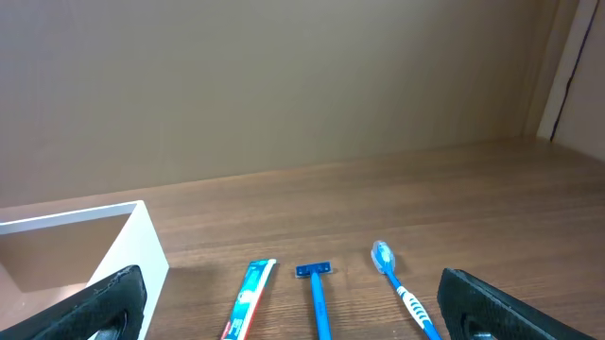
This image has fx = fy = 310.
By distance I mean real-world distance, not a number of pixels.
**Straight-line distance, the spot at (464, 18) to the spot at (40, 76)?**
73.1 cm

**Estimate the camera's range to the spot at (440, 27).**
53.0 cm

**What depth would a depth sensor at the camera report for the spot at (464, 18)?**
52.6 cm

**Determine whether the spot at (104, 202) or the spot at (66, 308) is closer to the camera.**
the spot at (66, 308)

